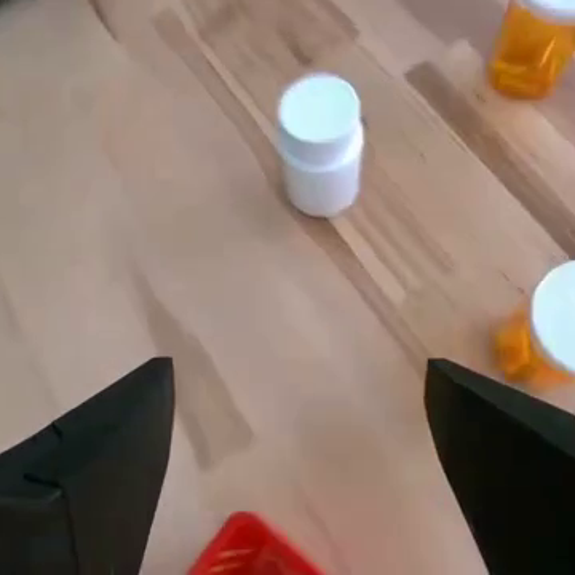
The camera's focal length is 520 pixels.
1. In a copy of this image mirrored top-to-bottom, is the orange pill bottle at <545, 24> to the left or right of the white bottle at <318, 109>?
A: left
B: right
B
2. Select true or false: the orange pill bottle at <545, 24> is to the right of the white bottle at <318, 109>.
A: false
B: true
B
